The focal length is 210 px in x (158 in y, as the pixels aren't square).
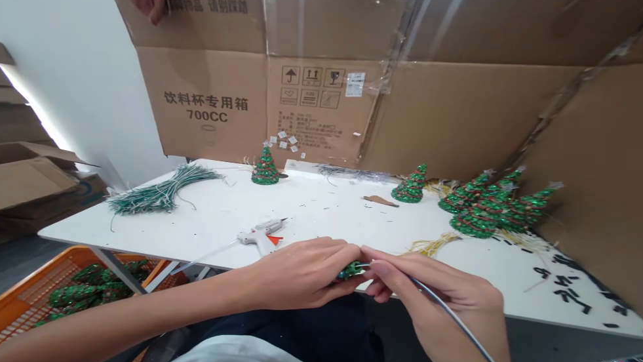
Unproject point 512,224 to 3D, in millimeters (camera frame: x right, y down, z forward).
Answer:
(540, 168, 619)

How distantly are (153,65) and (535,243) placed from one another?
1.38m

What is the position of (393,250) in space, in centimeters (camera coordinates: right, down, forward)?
(16.0, 21.0, 46.0)

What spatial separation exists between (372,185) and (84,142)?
6.645ft

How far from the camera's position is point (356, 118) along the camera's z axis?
731 mm

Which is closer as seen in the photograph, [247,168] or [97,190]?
[247,168]

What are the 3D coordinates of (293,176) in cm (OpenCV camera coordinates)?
(-11.3, -2.0, 81.4)

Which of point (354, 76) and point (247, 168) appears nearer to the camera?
point (354, 76)

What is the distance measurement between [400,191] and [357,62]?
539 millimetres

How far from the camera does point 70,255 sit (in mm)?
758

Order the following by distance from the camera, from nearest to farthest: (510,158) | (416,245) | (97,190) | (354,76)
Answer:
(416,245), (354,76), (510,158), (97,190)

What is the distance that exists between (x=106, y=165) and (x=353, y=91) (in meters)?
1.88

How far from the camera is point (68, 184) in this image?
94.2 centimetres

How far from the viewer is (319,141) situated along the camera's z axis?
790 millimetres

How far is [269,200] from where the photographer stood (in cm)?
62.0

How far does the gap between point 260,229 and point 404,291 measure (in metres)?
0.35

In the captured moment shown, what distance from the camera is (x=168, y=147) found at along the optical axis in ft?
2.87

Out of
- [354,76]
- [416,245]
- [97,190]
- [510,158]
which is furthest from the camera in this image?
[97,190]

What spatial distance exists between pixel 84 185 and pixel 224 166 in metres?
1.23

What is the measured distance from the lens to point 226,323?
37.8cm

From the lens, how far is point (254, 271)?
0.21 meters

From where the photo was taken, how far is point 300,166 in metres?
0.93
